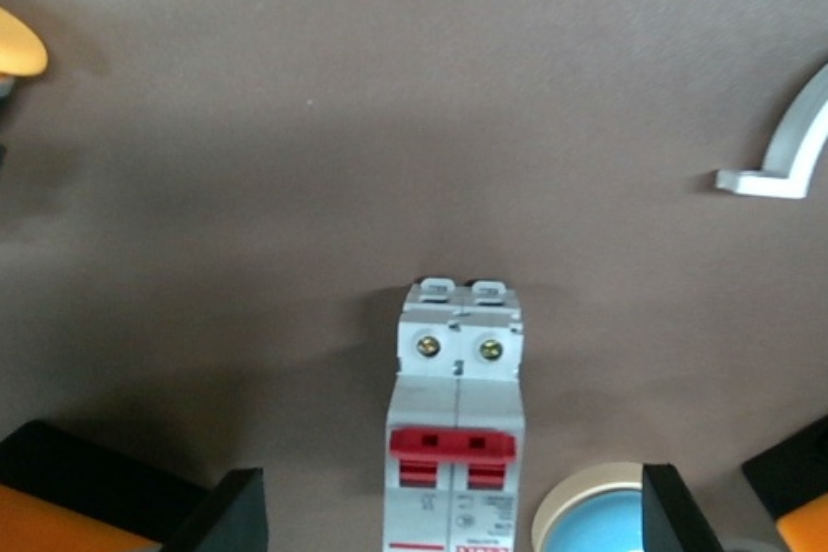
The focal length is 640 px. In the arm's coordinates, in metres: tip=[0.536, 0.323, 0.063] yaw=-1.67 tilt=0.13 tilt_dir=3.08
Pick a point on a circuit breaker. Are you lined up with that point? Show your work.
Circuit breaker: at (457, 443)
Going straight down, the gripper lands at: (453, 474)
Error right in the image: about 0.001 m
Error up in the image: about 0.011 m
Image right, in the arm's axes = (cos(yaw), sin(yaw)) = (cos(-1.67), sin(-1.67)) = (-0.099, -0.995)
Image up, in the arm's axes = (-sin(yaw), cos(yaw)) = (0.995, -0.099)
Move = error right * image right + error up * image up = 0.001 * (-0.099, -0.995) + 0.011 * (0.995, -0.099) = (0.011, -0.002) m
New position = tip + move = (0.536, 0.323) + (0.011, -0.002) = (0.547, 0.321) m
Length of the move = sqrt(0.011^2 + (-0.002)^2) = 0.011 m
Lined up (within 0.02 m)? 0.011 < 0.02, so yes
